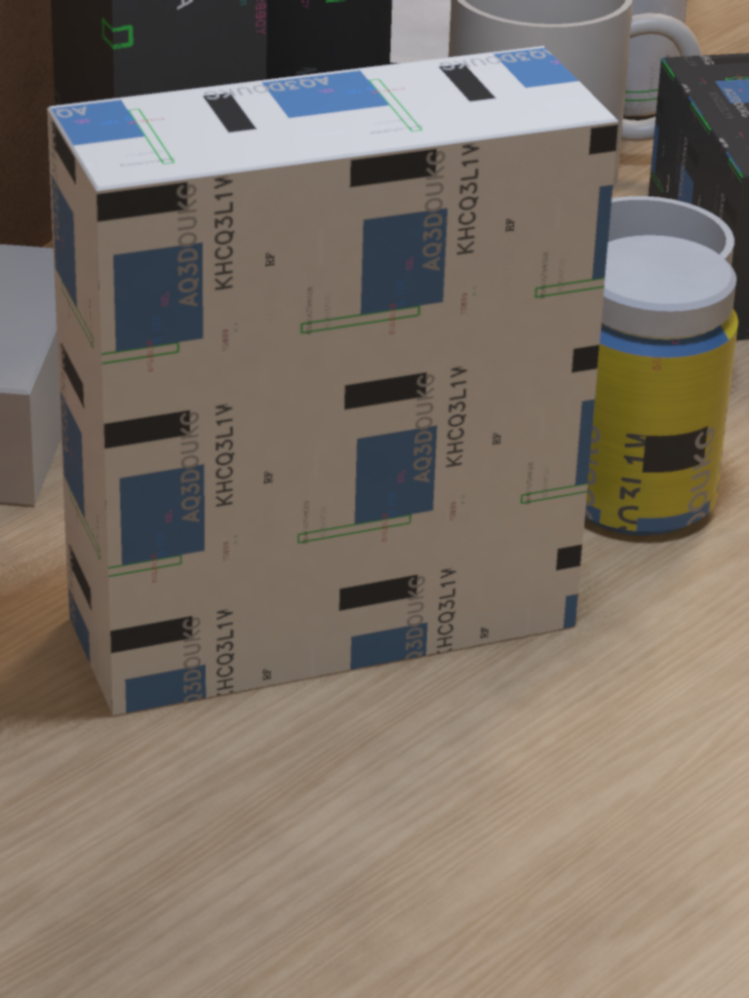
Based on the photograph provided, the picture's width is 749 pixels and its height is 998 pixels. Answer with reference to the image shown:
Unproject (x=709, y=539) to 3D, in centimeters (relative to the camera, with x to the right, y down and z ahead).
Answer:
(12.9, 1.6, 103.5)

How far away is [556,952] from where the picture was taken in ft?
2.753

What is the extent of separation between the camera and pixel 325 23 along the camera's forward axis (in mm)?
1211

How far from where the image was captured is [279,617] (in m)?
0.934

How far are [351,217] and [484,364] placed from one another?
8.0cm

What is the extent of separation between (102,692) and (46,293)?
8.02 inches

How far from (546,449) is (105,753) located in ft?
0.606

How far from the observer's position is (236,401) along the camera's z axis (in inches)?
34.63

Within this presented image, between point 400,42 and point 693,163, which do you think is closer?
point 693,163

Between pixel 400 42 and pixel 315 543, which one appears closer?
pixel 315 543

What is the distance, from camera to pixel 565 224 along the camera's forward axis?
2.911 feet

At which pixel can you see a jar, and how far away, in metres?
[660, 385], 0.992 metres

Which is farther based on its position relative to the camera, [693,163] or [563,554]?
[693,163]

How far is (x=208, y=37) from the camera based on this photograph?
3.471 feet

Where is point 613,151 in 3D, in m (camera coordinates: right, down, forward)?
(0.078, -0.114, 0.878)

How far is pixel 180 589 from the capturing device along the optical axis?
0.913 meters

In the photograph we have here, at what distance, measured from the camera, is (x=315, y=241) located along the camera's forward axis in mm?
857

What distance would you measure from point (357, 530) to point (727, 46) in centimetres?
59.6
